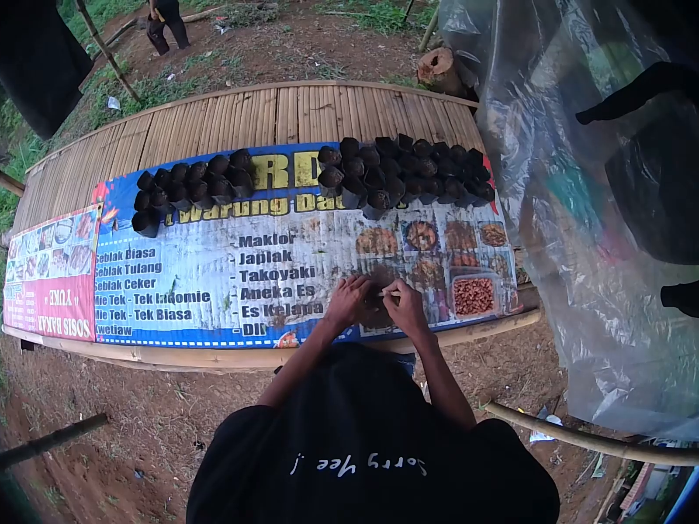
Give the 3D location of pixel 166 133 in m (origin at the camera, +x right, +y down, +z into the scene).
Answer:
(-0.637, -0.451, 0.691)

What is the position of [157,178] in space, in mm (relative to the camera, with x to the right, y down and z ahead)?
(-547, -240, 595)

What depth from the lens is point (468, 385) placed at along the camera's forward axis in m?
1.481

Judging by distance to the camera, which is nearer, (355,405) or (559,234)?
(355,405)

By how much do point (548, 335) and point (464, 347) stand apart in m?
0.852

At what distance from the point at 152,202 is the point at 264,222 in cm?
34.6

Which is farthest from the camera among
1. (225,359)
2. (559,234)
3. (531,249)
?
(531,249)

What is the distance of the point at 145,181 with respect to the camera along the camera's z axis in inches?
23.18

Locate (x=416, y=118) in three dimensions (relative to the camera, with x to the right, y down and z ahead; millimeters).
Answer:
(231, -498, 814)

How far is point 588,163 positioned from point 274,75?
2.404 meters

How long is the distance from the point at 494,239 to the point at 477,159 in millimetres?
262

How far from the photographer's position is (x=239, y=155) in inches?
24.85

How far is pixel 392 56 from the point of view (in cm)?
223.5

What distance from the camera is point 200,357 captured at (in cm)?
59.0

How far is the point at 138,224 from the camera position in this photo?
0.595 m

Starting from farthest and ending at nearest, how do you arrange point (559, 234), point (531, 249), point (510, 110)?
point (531, 249) > point (559, 234) > point (510, 110)

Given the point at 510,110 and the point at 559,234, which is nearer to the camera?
the point at 510,110

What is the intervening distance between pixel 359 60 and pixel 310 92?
2.034 m

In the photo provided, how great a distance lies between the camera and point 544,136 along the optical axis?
0.751 metres

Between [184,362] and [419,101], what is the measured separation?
1.144 metres

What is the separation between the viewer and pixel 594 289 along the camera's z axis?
74.2 centimetres

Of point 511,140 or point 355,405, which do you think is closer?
point 355,405

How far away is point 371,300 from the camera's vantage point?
642 millimetres
